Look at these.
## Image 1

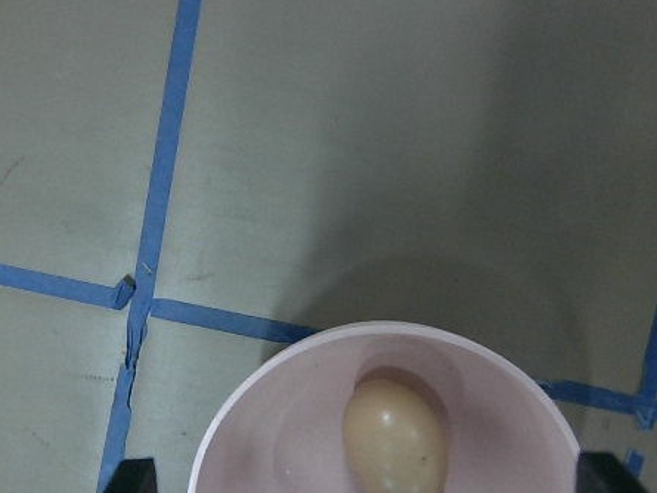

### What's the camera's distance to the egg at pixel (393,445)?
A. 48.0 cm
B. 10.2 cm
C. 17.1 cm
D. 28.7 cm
D. 28.7 cm

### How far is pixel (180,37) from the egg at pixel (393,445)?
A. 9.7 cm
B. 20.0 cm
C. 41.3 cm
B. 20.0 cm

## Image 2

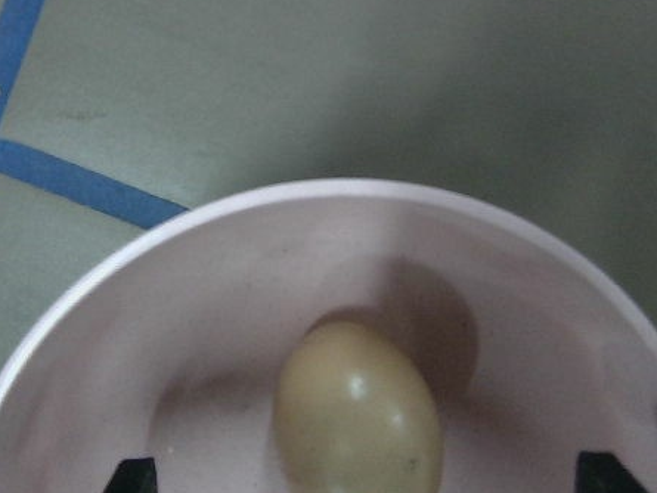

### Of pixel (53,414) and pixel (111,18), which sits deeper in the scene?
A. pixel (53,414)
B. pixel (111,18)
B. pixel (111,18)

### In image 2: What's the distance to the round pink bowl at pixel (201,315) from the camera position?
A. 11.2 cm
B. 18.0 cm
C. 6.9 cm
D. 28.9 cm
B. 18.0 cm

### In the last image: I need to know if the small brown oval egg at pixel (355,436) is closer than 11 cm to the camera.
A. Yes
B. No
B. No

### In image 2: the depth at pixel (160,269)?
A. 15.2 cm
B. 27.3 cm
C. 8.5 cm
A. 15.2 cm

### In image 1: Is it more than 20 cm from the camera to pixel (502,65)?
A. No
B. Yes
B. Yes

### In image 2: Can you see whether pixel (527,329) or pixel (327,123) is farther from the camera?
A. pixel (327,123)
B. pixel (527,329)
A. pixel (327,123)

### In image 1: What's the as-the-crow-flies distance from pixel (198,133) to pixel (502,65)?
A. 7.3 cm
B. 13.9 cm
B. 13.9 cm

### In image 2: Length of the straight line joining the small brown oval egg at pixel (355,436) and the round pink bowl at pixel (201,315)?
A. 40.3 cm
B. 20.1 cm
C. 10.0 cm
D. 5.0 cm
D. 5.0 cm

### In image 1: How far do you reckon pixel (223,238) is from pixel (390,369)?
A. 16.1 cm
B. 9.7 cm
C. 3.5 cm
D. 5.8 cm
B. 9.7 cm

